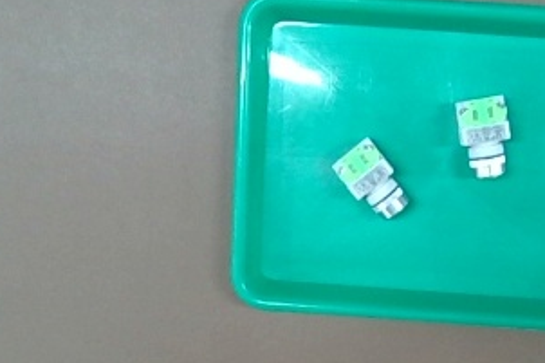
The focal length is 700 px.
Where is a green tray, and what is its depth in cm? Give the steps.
Position in the image: (540, 246)
Opposite edges: (439, 320), (460, 2)
Span in pixels = sqrt((460 - 439)**2 + (320 - 2)**2) = 319 px
True span ~ 25.0 cm
Depth = focal length * true span / span in pixels = 700 * 25.0 / 319 = 54.9 cm
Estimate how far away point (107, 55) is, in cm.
56.7
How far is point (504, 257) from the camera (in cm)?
59.2
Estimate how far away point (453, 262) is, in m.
0.594
